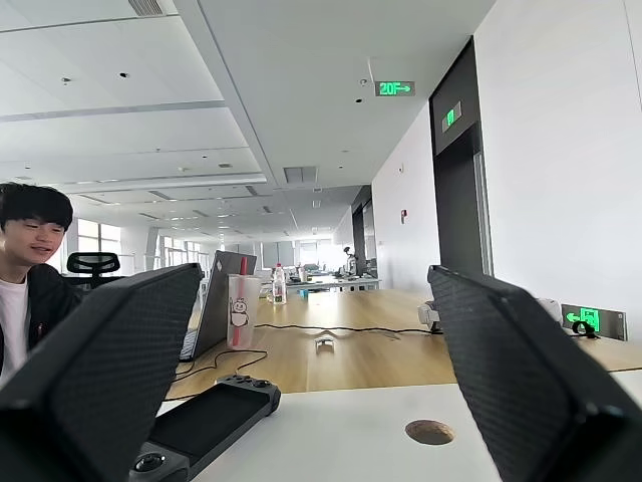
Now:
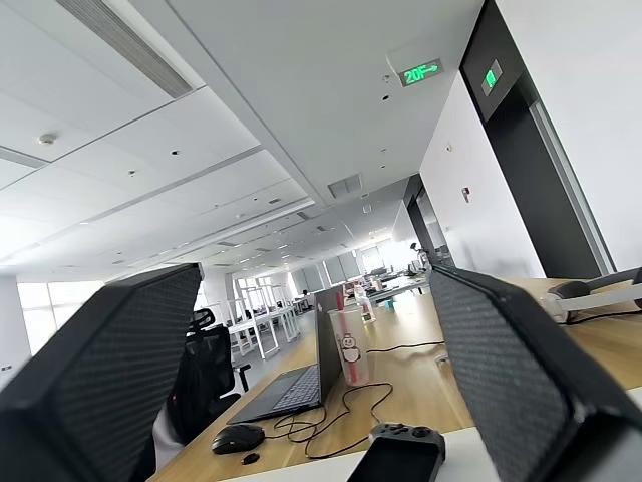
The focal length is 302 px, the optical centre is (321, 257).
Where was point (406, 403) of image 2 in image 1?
[271, 368]
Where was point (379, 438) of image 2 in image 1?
[221, 383]
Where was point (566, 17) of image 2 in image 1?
[523, 84]
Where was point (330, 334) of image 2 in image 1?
[224, 296]
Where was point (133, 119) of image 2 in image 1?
[85, 23]
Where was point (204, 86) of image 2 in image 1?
[175, 15]
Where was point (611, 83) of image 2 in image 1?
[538, 153]
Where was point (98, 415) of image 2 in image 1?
on the gripper
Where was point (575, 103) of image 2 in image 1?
[507, 162]
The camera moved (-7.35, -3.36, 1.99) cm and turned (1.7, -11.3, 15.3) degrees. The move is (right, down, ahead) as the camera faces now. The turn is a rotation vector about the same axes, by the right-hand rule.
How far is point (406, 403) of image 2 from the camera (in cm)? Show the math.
Match in image 1: (271, 368)
Lens distortion: small
Without the rotation = (271, 368) rotated by (-1.7, 11.3, -15.3) degrees = (363, 379)
Shift in x = 363 - 406 = -43 px
Pixels from centre = 363 - 321 = 42 px
Depth = (focal length * move right - pixels from centre * move ahead) / shift = (302 * (-7.35) - 42 * 1.99) / (-43) = (-2219.7 - 83.58) / (-43) = -2303.28 / (-43) = 53.6 cm
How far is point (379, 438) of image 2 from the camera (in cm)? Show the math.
Match in image 1: (221, 383)
Lens distortion: small
Without the rotation = (221, 383) rotated by (-1.7, 11.3, -15.3) degrees = (319, 403)
Shift in x = 319 - 379 = -60 px
Pixels from centre = 319 - 321 = -2 px
Depth = (focal length * move right - pixels from centre * move ahead) / shift = (302 * (-7.35) - (-2) * 1.99) / (-60) = (-2219.7 - (-3.98)) / (-60) = -2215.72 / (-60) = 36.9 cm
